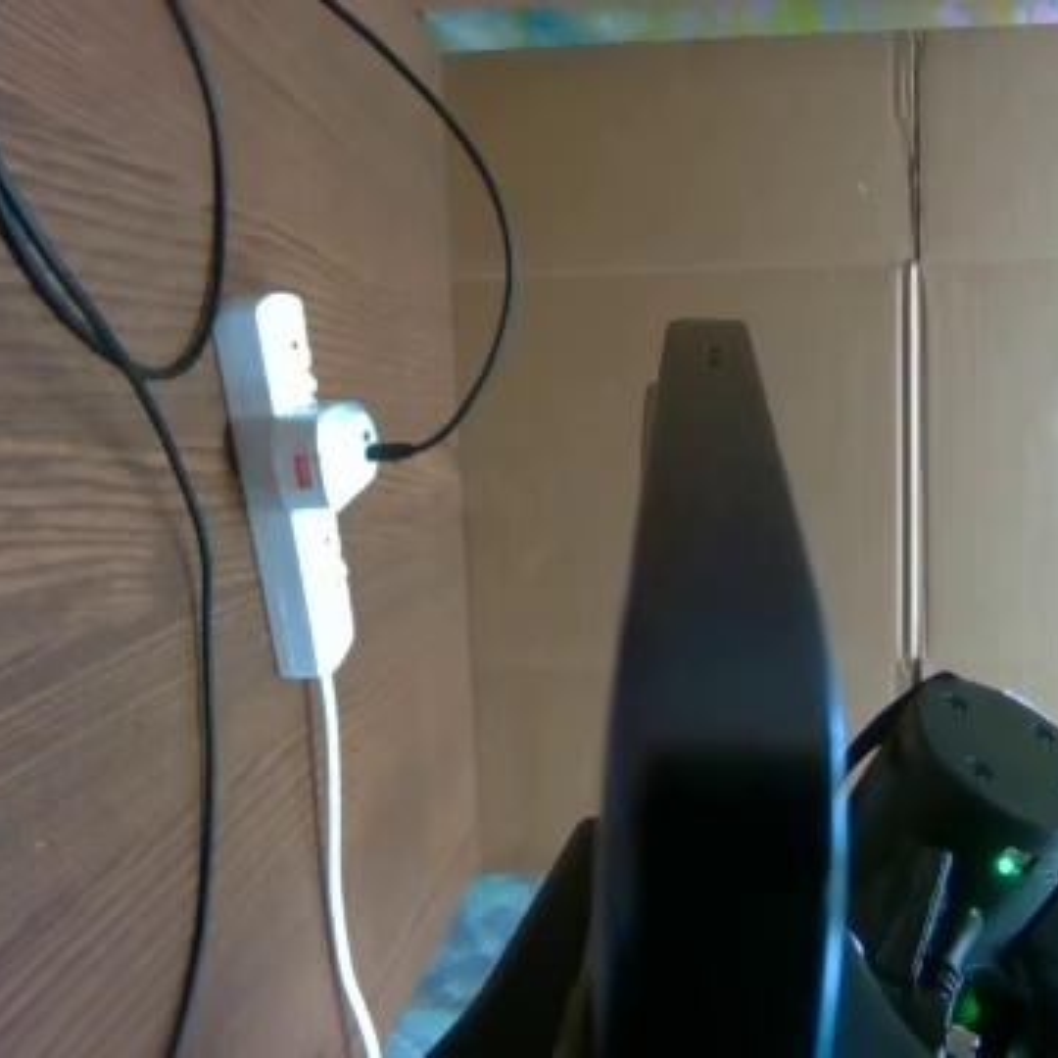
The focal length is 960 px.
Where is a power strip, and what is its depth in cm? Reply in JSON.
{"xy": [304, 439], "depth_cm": 46.4}
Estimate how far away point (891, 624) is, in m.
0.928
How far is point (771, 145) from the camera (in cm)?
88.9
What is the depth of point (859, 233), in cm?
89.2
